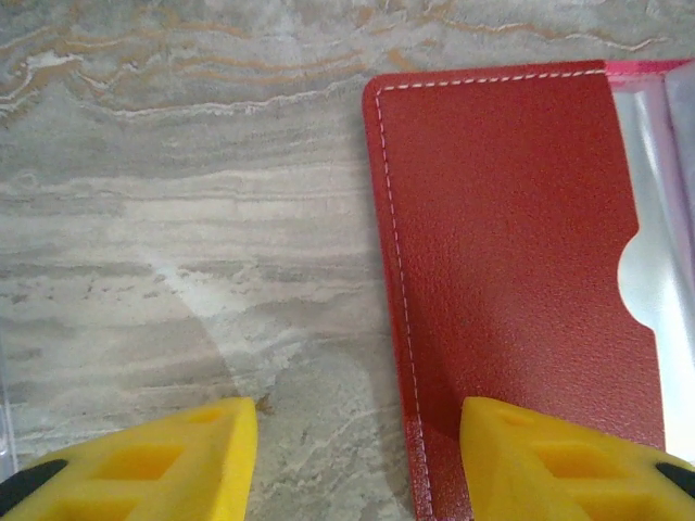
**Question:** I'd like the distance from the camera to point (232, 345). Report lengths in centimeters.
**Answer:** 9.6 cm

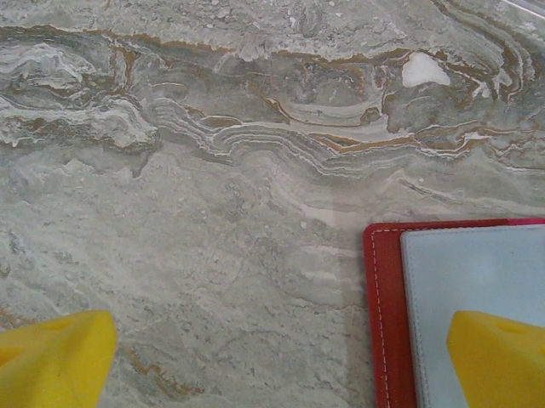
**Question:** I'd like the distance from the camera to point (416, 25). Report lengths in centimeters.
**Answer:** 15.6 cm

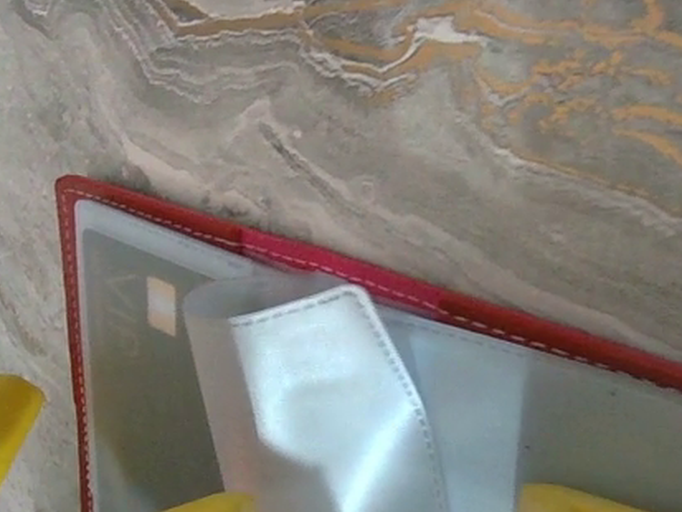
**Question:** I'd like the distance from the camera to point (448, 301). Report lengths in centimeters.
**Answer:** 9.8 cm

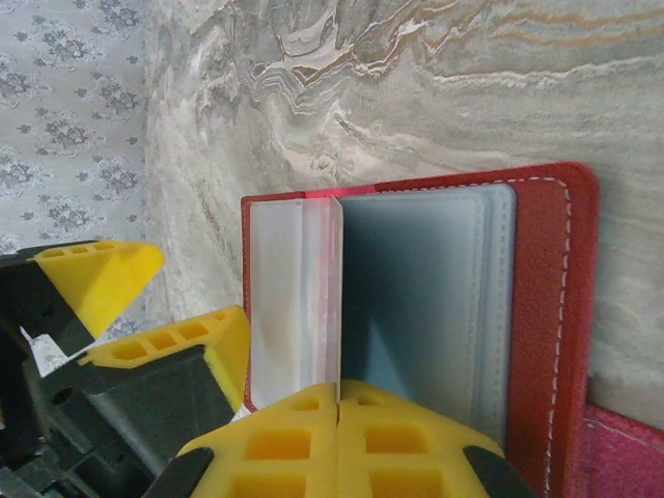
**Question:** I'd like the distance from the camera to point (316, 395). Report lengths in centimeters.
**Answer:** 8.4 cm

